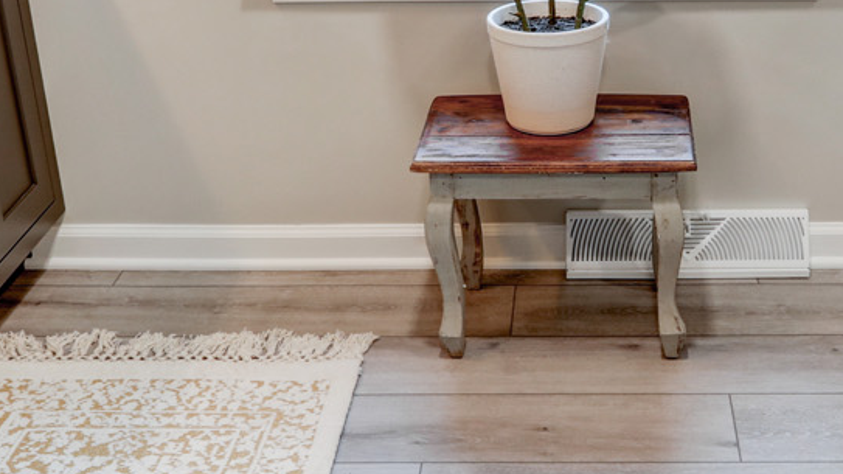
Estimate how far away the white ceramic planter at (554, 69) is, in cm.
227.7
